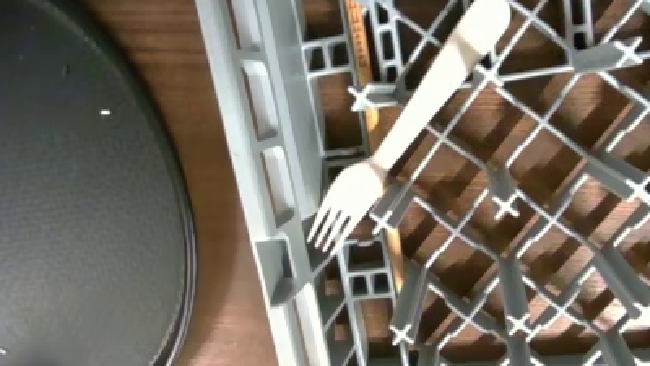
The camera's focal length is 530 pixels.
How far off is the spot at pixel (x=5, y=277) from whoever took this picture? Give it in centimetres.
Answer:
40.8 centimetres
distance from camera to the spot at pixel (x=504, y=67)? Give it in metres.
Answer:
0.281 metres
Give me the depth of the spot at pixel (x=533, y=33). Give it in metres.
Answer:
0.273 metres
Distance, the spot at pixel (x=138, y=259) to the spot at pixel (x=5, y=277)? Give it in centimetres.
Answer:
11.1 centimetres
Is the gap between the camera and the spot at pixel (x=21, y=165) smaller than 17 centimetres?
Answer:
Nope
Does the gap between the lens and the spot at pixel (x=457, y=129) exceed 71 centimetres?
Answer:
Nope
